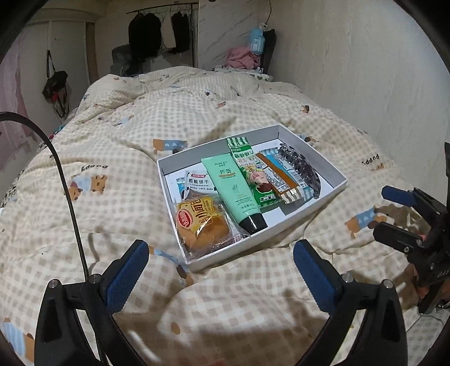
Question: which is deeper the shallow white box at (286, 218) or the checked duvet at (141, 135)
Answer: the checked duvet

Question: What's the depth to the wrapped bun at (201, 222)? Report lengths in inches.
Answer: 6.9in

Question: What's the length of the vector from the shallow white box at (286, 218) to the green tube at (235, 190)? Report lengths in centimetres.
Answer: 7.9cm

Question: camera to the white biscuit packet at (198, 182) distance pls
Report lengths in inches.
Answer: 10.0in

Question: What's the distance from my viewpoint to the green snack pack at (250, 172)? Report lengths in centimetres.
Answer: 25.7cm

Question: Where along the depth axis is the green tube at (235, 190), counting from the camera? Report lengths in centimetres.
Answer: 23.5cm

